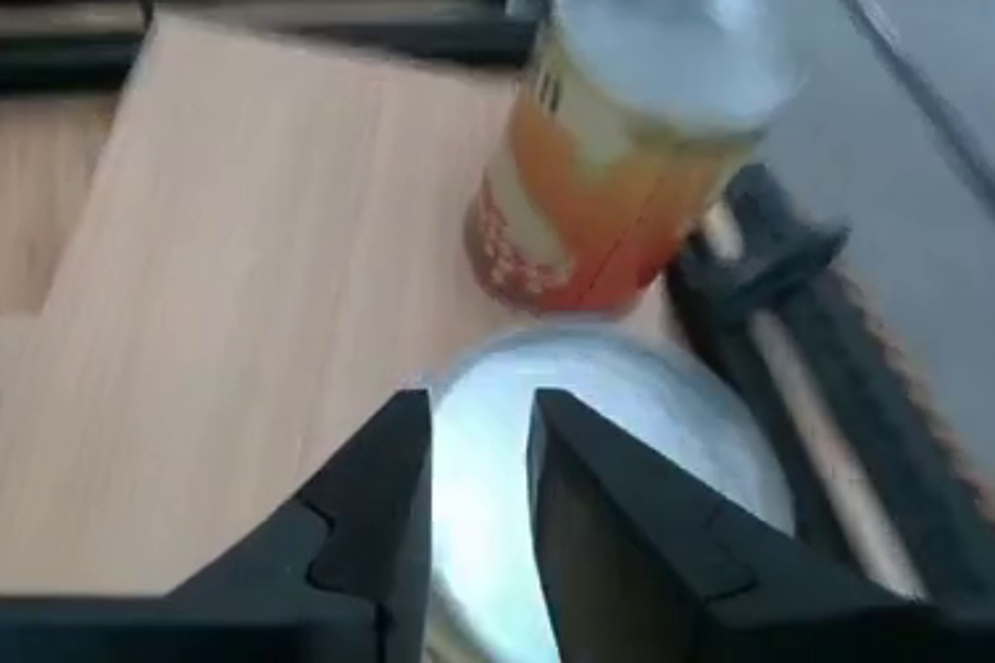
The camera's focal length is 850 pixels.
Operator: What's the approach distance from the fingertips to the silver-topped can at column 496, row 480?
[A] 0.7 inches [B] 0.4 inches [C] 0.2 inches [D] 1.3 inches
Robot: [D]
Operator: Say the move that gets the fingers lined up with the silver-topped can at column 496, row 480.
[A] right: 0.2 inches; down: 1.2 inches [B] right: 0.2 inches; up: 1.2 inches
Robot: [A]
